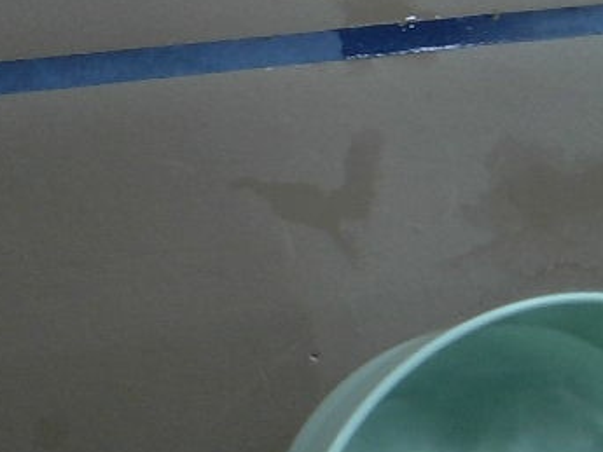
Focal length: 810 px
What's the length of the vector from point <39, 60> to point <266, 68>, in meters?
0.069 meters
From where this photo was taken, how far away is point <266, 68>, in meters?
0.252 meters
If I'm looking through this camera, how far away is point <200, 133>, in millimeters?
245 millimeters
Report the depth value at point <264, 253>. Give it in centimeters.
25.2 centimeters
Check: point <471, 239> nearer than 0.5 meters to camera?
yes
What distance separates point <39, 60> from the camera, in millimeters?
231 millimeters
